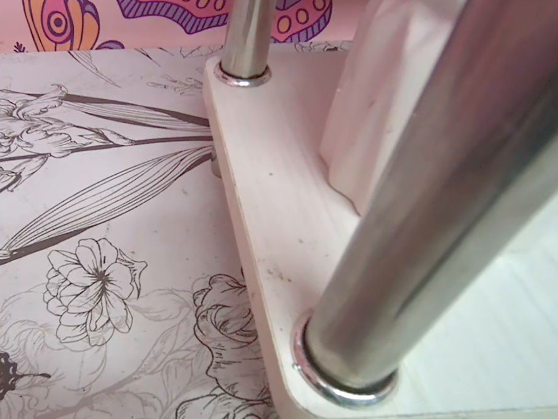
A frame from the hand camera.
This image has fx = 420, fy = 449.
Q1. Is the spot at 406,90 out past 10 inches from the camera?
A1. nope

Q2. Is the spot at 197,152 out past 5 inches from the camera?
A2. yep

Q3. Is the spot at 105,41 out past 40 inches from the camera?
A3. nope

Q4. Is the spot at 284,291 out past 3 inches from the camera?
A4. yep

